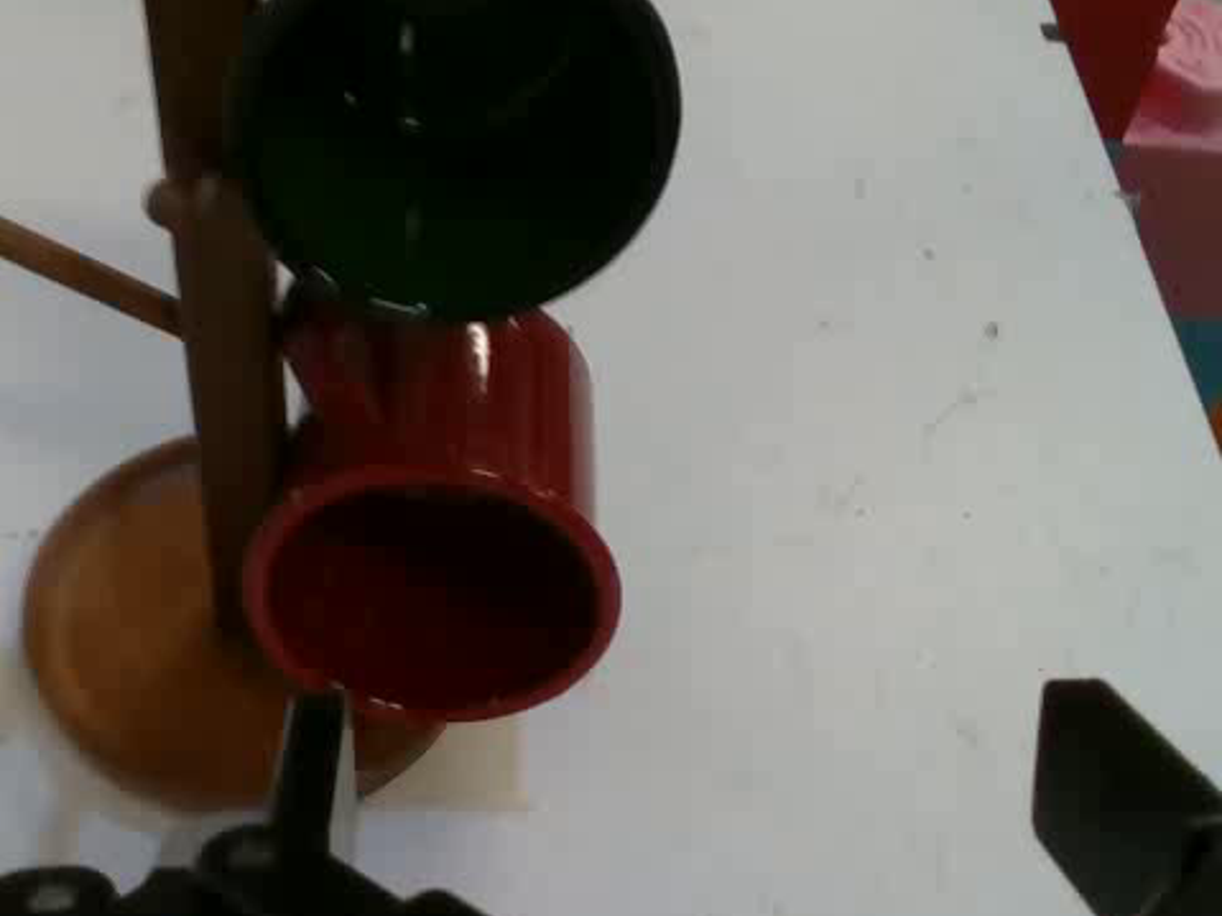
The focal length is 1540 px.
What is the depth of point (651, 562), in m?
0.525
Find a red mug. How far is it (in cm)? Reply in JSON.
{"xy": [432, 567], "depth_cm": 46.7}
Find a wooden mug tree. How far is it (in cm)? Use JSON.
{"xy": [154, 674], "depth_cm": 47.8}
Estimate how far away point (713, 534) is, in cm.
53.4
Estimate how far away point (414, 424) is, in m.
0.387
